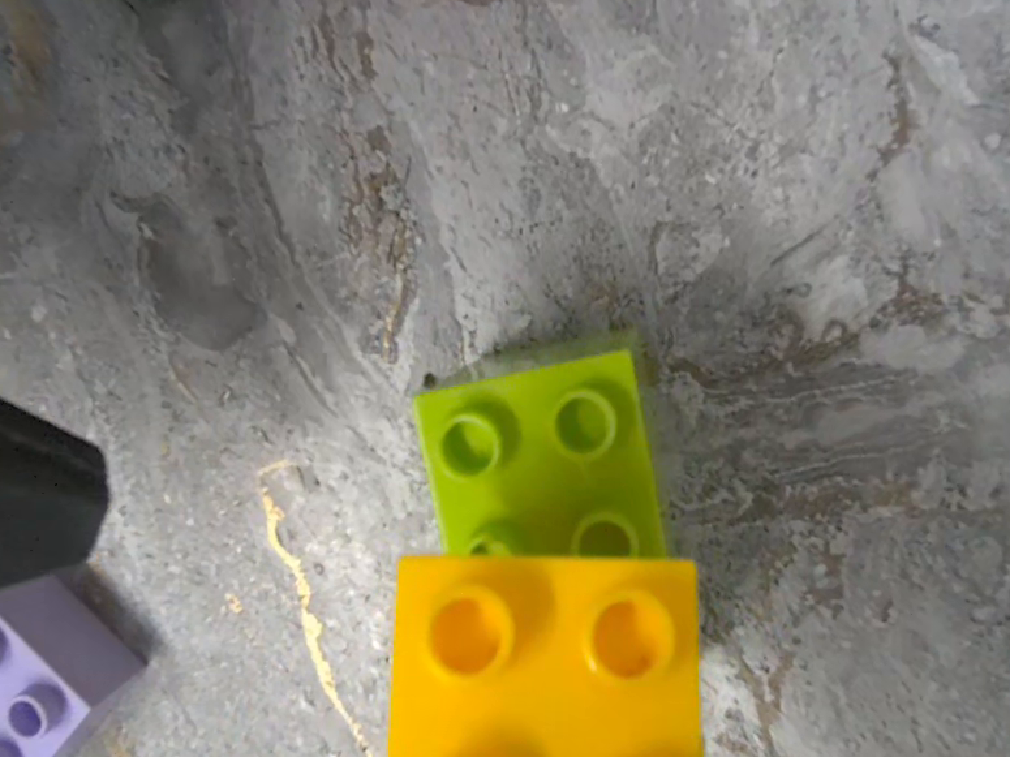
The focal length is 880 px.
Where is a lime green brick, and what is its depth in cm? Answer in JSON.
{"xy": [538, 439], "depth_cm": 12.4}
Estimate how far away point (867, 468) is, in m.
0.165
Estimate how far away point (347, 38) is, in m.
0.163
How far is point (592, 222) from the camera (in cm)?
16.3
